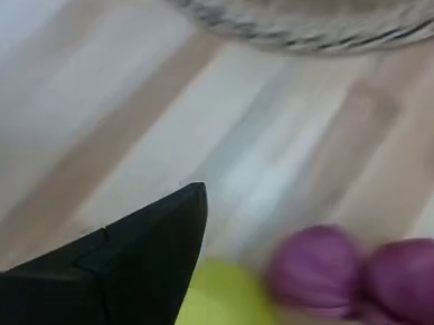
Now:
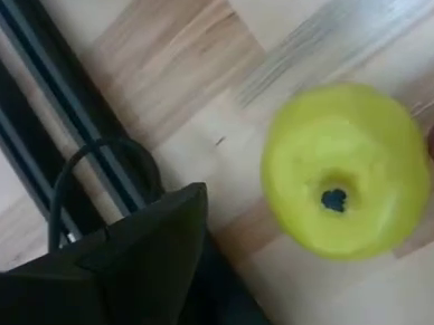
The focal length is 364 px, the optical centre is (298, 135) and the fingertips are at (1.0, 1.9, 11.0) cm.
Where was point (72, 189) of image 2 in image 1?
out of view
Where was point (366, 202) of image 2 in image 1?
out of view
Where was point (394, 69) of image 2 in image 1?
[234, 239]
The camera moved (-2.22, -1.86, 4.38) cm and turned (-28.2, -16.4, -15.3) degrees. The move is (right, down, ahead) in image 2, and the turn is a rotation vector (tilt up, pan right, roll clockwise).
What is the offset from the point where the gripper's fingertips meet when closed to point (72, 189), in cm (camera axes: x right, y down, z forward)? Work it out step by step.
Match in image 1: out of view, so can't triangulate
Depth by eye: about 23.1 cm
Right of the camera: about -14.6 cm
Down from the camera: about 3.4 cm
Offset = (right, down, depth) - fingertips = (-14.6, 3.4, 23.1) - (1.0, 1.9, 11.0) = (-15.6, 1.5, 12.1) cm
Would closing now pinch that exact spot? no
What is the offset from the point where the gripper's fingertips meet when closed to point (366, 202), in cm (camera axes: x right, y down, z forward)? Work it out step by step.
Match in image 1: out of view, so can't triangulate
Depth by eye: about 12.9 cm
Right of the camera = (x - centre x) * depth / focal length = (366 - 298) * 12.9 / 364 = 2.4 cm
Down from the camera = (y - centre y) * depth / focal length = (202 - 135) * 12.9 / 364 = 2.4 cm
Offset = (right, down, depth) - fingertips = (2.4, 2.4, 12.9) - (1.0, 1.9, 11.0) = (1.4, 0.5, 1.9) cm
Would closing now pinch that exact spot? no
